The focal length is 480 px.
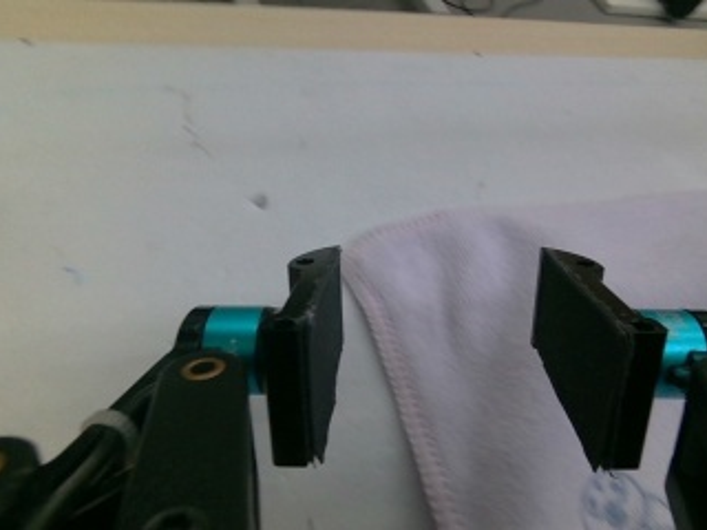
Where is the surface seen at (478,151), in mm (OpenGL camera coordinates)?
(52, 47, -196)

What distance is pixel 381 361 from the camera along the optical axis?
5.42 inches

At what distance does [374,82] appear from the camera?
0.215 metres

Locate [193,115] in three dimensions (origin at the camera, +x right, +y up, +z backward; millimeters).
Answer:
(-61, 57, -188)

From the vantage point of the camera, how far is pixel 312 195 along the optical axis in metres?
0.171

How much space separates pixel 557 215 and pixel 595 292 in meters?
0.110

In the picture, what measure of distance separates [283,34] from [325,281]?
0.183 m

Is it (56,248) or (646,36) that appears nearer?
(56,248)

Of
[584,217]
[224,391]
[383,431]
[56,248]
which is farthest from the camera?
[584,217]

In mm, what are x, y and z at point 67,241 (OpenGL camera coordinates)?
(-84, 7, -149)

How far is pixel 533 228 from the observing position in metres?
0.175

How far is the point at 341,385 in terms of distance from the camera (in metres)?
0.132

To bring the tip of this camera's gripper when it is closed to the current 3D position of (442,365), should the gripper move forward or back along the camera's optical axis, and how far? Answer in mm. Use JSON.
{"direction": "forward", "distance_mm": 26}

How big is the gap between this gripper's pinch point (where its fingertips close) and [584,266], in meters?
0.034

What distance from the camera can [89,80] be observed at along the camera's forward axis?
0.192m

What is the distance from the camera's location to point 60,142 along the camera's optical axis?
0.172 m

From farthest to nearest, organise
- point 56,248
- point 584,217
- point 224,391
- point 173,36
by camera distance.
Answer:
point 173,36 → point 584,217 → point 56,248 → point 224,391

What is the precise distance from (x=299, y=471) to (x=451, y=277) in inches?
2.99

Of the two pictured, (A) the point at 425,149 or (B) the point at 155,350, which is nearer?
(B) the point at 155,350

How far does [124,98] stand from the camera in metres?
0.189

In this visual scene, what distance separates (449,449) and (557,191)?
0.117 metres

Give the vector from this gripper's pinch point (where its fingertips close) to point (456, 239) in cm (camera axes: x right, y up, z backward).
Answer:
(1.7, 1.6, -5.5)

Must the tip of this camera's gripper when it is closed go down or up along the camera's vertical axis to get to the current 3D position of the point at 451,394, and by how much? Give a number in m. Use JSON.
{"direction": "down", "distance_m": 0.029}

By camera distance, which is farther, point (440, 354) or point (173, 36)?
point (173, 36)

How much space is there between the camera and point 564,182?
192 millimetres

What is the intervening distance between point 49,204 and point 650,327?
0.546 feet

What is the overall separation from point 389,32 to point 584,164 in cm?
12.1
